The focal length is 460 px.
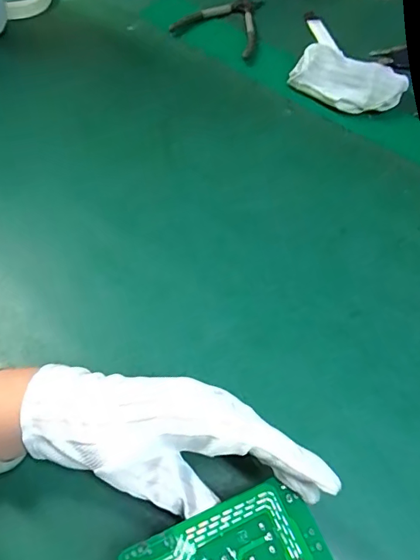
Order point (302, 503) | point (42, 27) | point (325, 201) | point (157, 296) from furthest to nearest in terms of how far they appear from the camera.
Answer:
point (42, 27), point (325, 201), point (157, 296), point (302, 503)

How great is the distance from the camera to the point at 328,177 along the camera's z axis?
0.490m

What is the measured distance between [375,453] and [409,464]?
0.026 meters

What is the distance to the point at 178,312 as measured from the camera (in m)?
0.390

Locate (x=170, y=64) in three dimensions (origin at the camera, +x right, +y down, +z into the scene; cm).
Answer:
(-4.9, -26.4, 56.3)

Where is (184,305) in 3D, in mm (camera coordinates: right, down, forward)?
(-22, 22, 393)

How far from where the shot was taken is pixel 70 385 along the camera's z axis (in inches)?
11.20

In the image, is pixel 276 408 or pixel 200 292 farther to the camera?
pixel 200 292

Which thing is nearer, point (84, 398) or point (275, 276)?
point (84, 398)

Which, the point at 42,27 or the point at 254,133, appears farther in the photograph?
the point at 42,27

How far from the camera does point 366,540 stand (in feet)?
1.019

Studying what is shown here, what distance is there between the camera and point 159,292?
0.398 m

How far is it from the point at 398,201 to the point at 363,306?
13.8 centimetres

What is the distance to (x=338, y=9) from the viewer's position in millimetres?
682

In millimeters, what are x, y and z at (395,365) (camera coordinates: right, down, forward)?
(154, 71, 380)

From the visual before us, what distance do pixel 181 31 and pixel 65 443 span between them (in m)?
0.534

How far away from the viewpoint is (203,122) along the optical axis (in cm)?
50.8

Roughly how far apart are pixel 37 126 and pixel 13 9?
19.0cm

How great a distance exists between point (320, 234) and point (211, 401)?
0.238 meters

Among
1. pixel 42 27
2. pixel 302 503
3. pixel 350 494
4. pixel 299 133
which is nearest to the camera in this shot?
pixel 302 503

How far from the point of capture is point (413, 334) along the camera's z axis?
397mm

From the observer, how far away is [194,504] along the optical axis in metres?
0.265

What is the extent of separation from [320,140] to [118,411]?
39.0 cm
